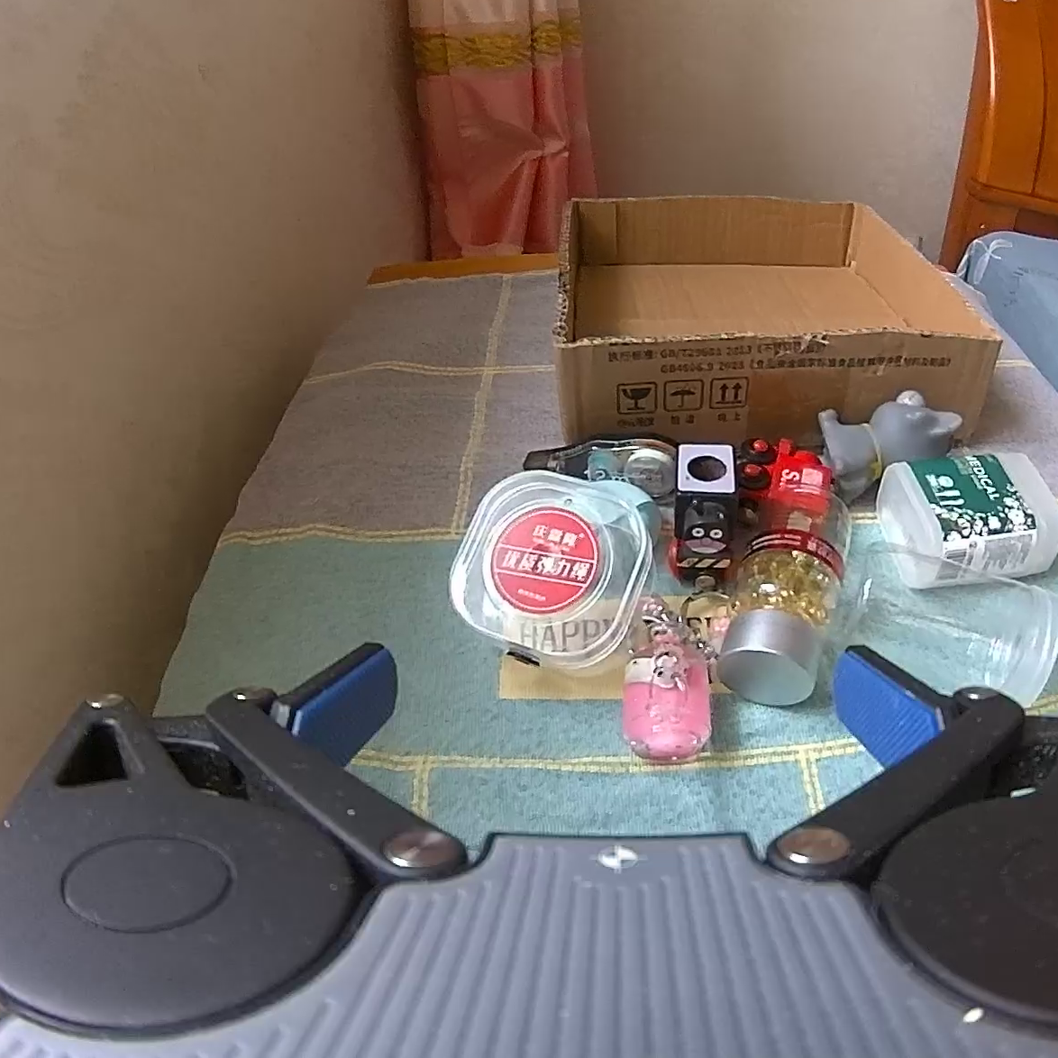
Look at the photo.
If you stretched a string from the cardboard box seen at (652,315) straight to the pink bottle seen at (667,681), how long would it be? Give it in cm. Round it. Don't use digits.
Answer:
twenty-nine centimetres
Planning a pinch grasp on the round red label seen at (546,551): how wide is it? Give it in cm. Round it. Don't use digits.
Answer:
four centimetres
distance camera the cardboard box
Give it in cm. Round it. Don't use digits.
Answer:
forty-six centimetres
please estimate depth for the pink bottle
Give it in cm. Round it. Don't use digits.
Answer:
twenty-four centimetres
